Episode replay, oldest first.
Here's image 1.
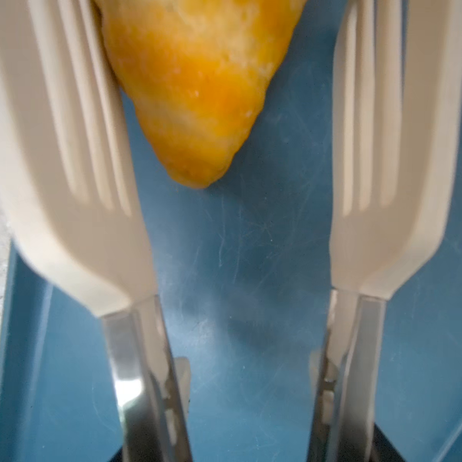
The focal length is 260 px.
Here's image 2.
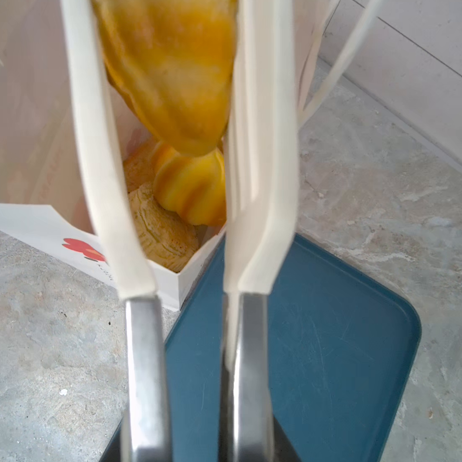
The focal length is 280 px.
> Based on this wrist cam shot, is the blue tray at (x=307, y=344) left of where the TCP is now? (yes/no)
No
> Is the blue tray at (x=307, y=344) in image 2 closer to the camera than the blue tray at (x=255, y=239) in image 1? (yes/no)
No
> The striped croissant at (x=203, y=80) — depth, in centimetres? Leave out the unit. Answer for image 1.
6.5
